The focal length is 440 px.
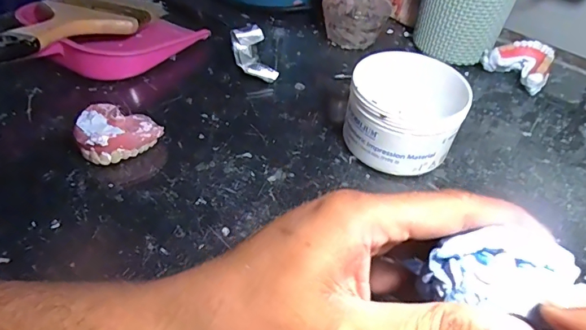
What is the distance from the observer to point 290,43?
0.49m

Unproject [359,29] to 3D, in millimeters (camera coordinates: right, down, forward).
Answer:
(72, -148, 480)

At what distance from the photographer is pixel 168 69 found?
1.446 ft

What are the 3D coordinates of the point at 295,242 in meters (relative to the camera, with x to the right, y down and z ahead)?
(0.001, 0.028, 0.162)

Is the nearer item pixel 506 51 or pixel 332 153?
pixel 332 153

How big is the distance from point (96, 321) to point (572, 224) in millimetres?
334

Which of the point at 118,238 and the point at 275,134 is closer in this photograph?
the point at 118,238

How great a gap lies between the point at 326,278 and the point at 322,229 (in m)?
0.02

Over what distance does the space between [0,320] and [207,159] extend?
0.636 ft

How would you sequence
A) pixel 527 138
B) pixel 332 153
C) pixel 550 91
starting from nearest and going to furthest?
pixel 332 153, pixel 527 138, pixel 550 91

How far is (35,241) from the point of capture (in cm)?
28.8

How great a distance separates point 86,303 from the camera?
173mm

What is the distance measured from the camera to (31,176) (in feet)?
1.05

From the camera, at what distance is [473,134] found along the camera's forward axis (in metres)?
0.40

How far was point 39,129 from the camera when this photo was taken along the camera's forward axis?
361 millimetres

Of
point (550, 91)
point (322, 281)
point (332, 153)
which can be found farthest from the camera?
point (550, 91)

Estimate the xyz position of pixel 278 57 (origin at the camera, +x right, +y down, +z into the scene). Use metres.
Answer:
(-0.016, -0.112, 0.463)

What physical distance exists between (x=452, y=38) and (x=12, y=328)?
1.449 feet

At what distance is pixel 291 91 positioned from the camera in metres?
0.42

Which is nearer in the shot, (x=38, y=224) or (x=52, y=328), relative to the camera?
(x=52, y=328)

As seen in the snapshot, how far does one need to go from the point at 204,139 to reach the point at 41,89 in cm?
15.7

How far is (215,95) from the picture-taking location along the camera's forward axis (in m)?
0.41

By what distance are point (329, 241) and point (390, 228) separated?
2.4 cm
